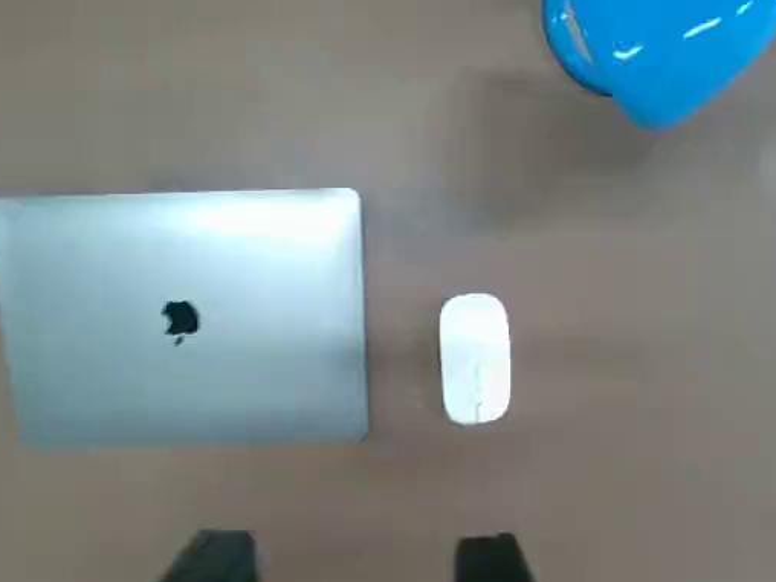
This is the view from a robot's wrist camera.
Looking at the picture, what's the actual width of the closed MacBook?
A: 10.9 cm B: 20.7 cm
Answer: B
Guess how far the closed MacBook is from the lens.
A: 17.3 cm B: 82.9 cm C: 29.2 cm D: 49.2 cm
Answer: D
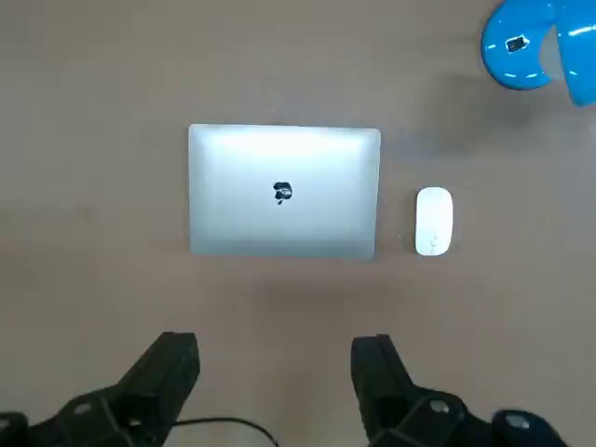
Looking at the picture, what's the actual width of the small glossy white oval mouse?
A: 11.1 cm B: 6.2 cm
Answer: B
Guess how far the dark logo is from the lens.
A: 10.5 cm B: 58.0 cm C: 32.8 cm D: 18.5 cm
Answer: B
